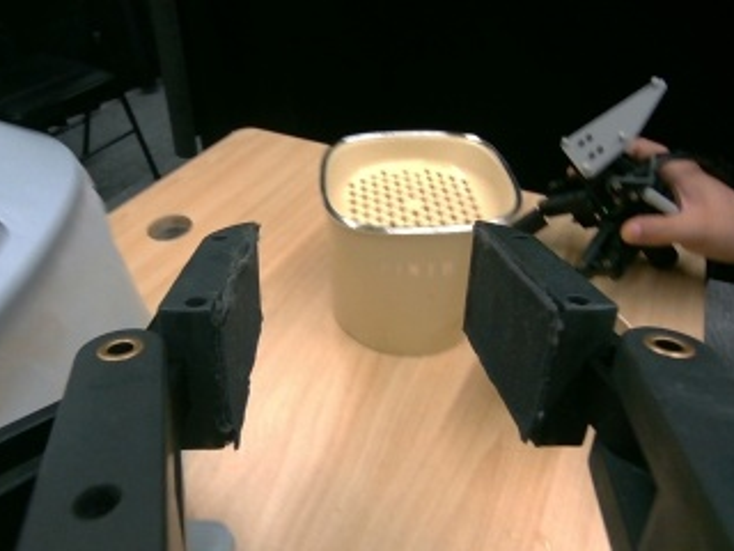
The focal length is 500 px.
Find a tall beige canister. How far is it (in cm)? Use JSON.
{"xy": [418, 182], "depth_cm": 41.2}
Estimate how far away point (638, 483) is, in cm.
7.0
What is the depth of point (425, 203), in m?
0.391
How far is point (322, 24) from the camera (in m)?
1.177
